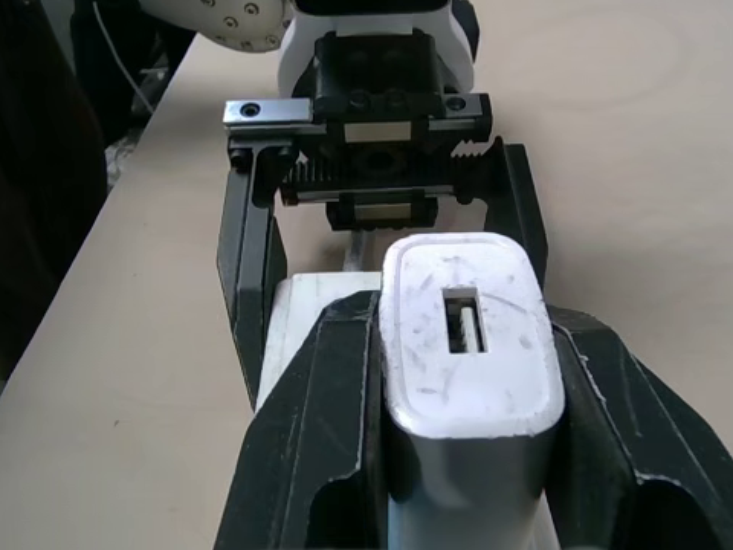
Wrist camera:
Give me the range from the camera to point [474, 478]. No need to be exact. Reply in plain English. Point [474, 478] lies at roughly 7cm from the camera.
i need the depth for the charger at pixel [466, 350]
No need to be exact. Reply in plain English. In camera coordinates, the charger at pixel [466, 350] has a depth of 8cm.
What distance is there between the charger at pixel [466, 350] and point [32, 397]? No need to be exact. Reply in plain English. The charger at pixel [466, 350] and point [32, 397] are 14cm apart.
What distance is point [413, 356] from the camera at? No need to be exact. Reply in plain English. The distance from the camera to point [413, 356] is 8cm.
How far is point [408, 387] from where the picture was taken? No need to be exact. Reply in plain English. Point [408, 387] sits 7cm from the camera.
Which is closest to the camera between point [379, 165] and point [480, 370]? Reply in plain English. The nearer to the camera, of point [379, 165] and point [480, 370], is point [480, 370].
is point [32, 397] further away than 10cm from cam Yes
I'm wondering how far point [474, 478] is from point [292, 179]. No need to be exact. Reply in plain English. Going straight from point [292, 179] to point [474, 478] covers 13cm.
